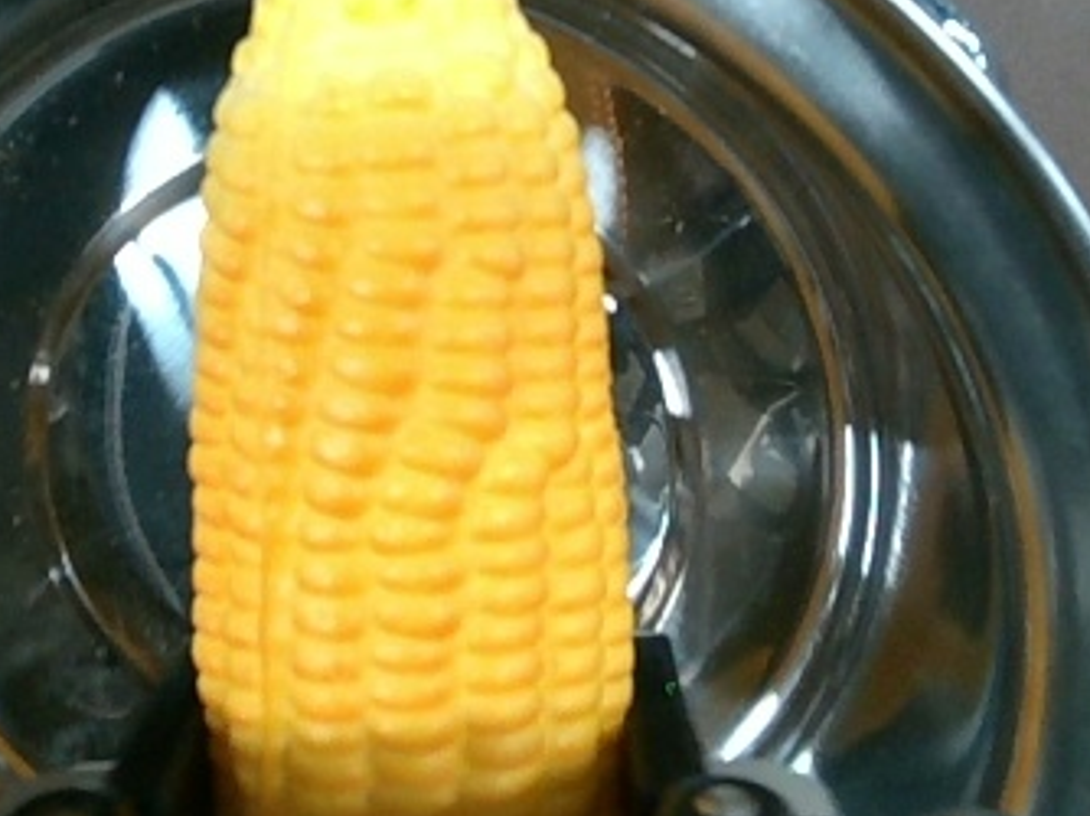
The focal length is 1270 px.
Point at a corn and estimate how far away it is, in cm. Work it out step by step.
Position in the image: (416, 621)
Edges: (195, 376), (610, 369)
Size in pixels = √((610 − 195)² + (376 − 369)²) = 415 px
Actual size ≈ 4.3 cm
Distance from the camera = focal length × actual size / size in pixels = 1270 × 4.3 / 415 = 13.2 cm
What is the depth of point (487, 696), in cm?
12.8
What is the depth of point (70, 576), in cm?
23.5
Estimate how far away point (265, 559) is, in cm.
12.9
